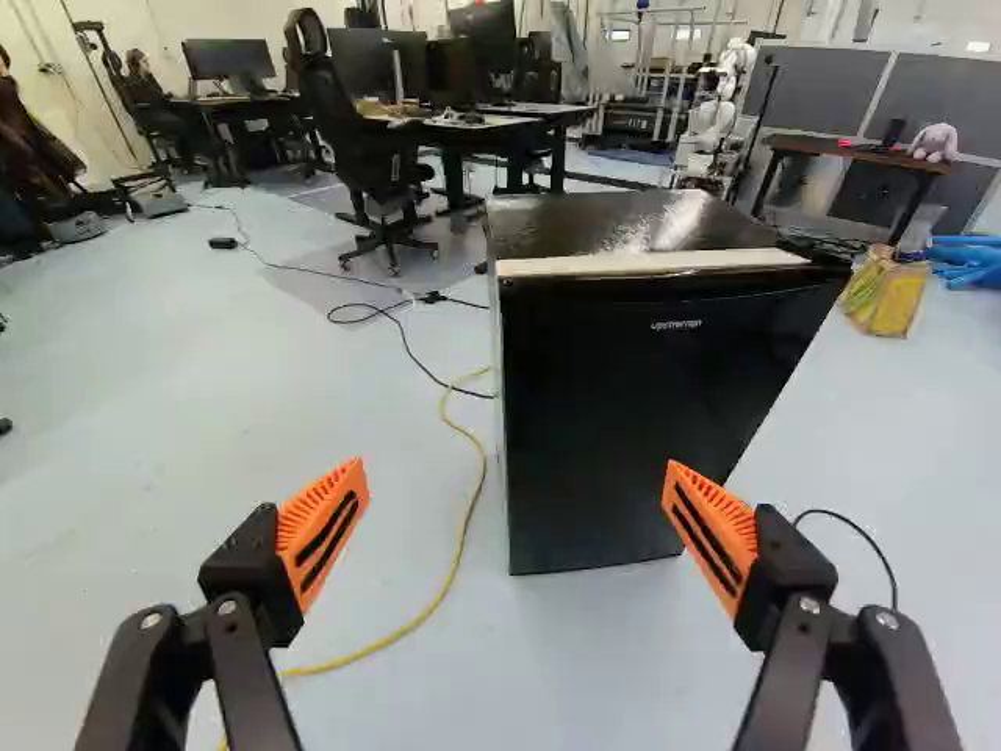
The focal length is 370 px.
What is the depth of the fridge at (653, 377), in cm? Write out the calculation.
Actual size ≈ 46.1 cm
Edges: (499, 387), (794, 369)
Size in pixels = sqrt((794 - 499)^2 + (387 - 369)^2) = 296 px
Depth = focal length * actual size / size in pixels = 370 * 46.1 / 296 = 57.6 cm
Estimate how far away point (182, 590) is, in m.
0.914
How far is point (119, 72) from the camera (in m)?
3.678
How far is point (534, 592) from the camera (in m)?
0.922
